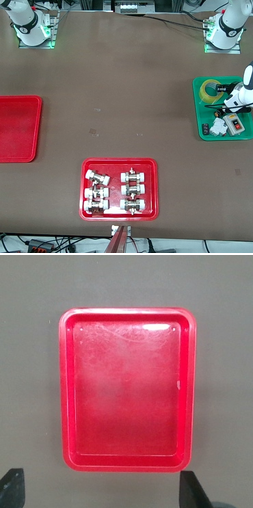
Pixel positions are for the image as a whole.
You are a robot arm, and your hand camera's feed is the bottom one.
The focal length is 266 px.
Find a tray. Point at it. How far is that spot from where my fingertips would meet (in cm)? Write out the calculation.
Where the fingertips would meet: pixel (104, 476), depth ≈ 16.4 cm
Tray: pixel (127, 389), depth ≈ 55.3 cm
Forward = object depth - fingertip depth = 55.3 - 16.4 = 38.9 cm
Right of the fingertips ≈ 2.2 cm
Down from the fingertips ≈ -4.0 cm
Total distance = √(forward² + right² + down²) = √(38.9² + 2.2² + (-4.0)²) = 39.2 cm
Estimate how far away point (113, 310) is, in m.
0.514
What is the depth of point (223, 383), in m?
0.546
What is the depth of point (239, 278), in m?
0.516
